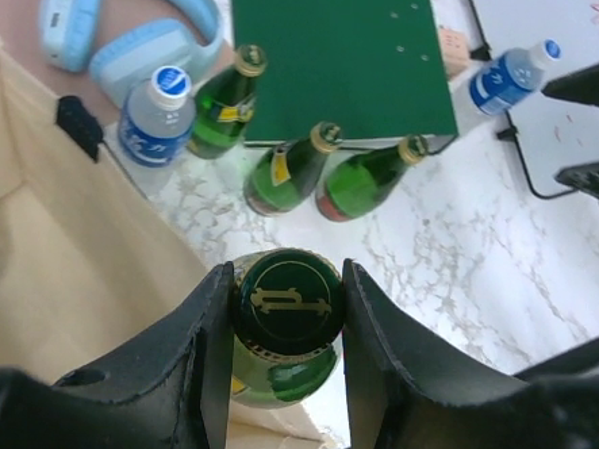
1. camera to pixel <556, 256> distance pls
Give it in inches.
31.9 in.
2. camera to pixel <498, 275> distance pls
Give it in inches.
29.8 in.
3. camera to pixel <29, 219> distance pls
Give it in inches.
21.1 in.
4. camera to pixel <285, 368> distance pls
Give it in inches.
5.4 in.
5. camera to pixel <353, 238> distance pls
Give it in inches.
26.9 in.
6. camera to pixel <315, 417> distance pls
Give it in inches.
23.8 in.
